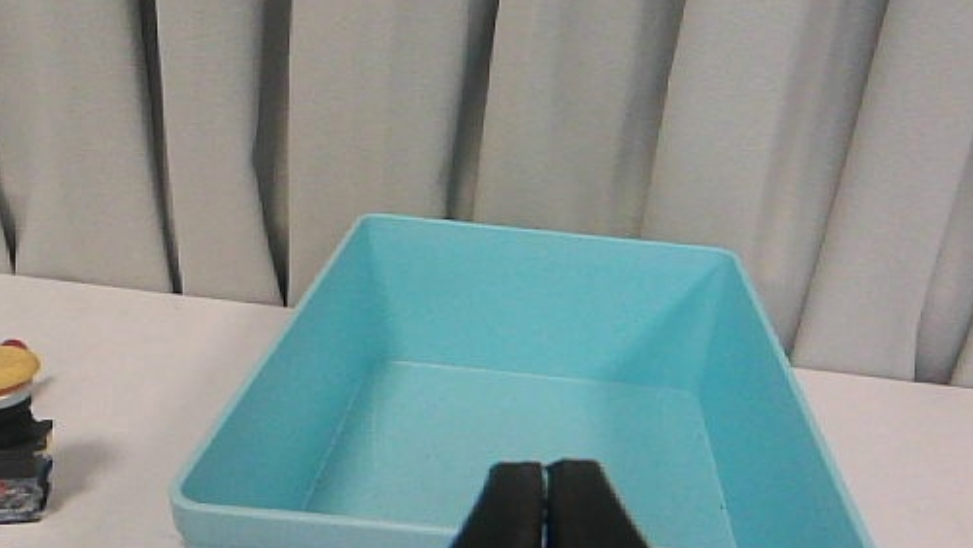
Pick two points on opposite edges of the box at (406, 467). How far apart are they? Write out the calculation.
True size ≈ 24.6 cm
Edges: (180, 478), (826, 448)
Size in the image = √((826 − 180)² + (478 − 448)²) = 647 px
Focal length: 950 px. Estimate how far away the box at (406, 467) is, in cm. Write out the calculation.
Depth = focal length × true size / size in the image = 950 × 24.6 / 647 = 36.1 cm
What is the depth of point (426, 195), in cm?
64.9
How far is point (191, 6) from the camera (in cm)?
58.8
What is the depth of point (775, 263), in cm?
66.9
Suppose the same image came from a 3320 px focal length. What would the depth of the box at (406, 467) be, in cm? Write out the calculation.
Depth = focal length × true size / size in the image = 3320 × 24.6 / 647 = 126.2 cm
